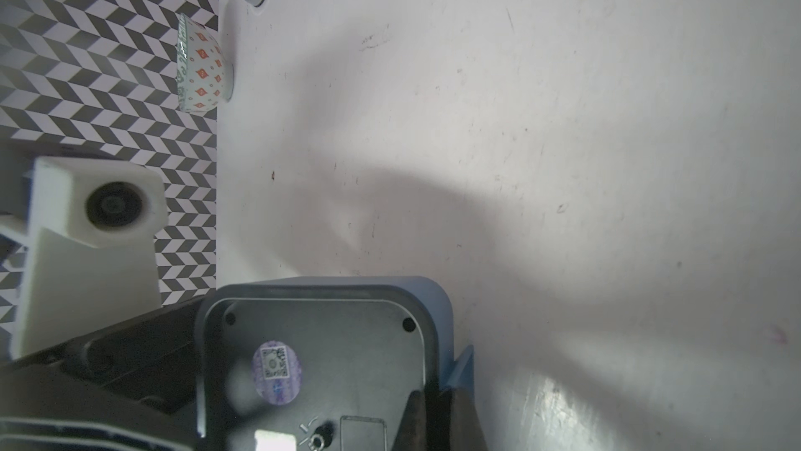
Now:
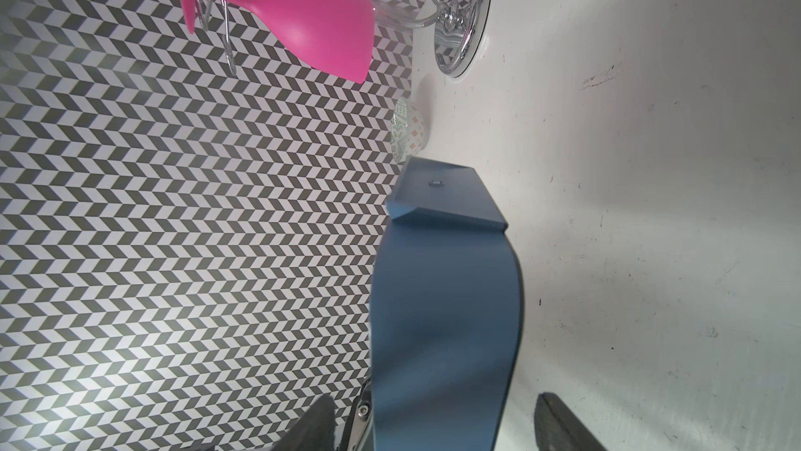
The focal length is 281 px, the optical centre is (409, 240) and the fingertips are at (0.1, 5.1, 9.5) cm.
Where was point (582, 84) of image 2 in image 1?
[362, 44]
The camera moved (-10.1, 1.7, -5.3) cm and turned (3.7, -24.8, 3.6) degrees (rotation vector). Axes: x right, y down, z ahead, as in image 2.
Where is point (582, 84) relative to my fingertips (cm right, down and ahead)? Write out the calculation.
In image 1: (362, 44)
Lens distortion: small
Without the rotation = (362, 44) rotated by (-3.7, 24.8, -3.6) degrees = (474, 67)
Shift in x = 474 - 582 = -108 px
Pixels from centre = 474 - 409 = 65 px
Depth = (focal length * move right - pixels from centre * move ahead) / shift = (281 * (-10.1) - 65 * (-5.3)) / (-108) = (-2838.1 - (-344.5)) / (-108) = -2493.6 / (-108) = 23.1 cm
Right of the camera ~ 14.2 cm
Down from the camera ~ -12.0 cm
Offset = (right, down, depth) - fingertips = (14.2, -12.0, 23.1) - (0.1, 5.1, 9.5) = (14.1, -17.1, 13.6) cm
Would closing now pinch that exact spot? no
